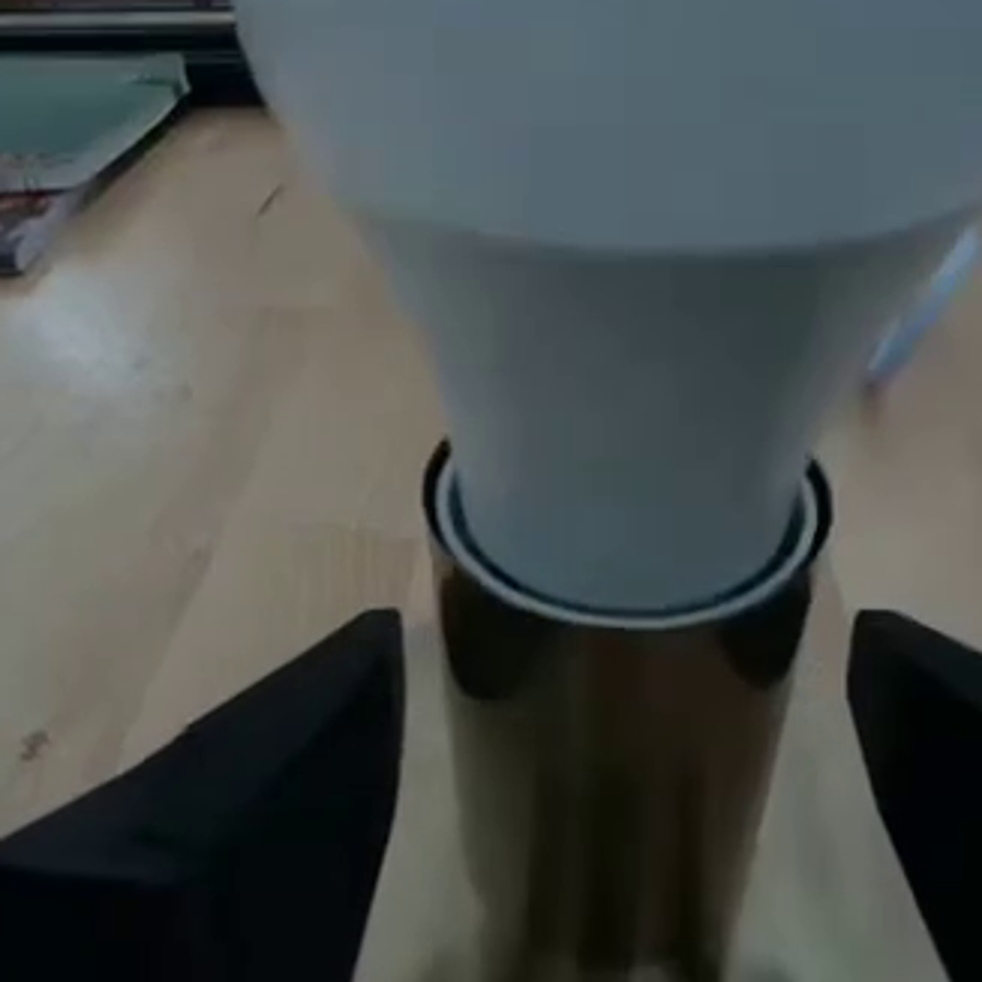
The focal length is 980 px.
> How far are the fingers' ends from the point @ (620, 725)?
Around 1.5 cm.
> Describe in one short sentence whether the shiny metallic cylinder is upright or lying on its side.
The shiny metallic cylinder is standing upright.
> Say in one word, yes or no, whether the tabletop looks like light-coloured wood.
Yes
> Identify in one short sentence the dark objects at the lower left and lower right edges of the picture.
They are the black fingers of a gripper.
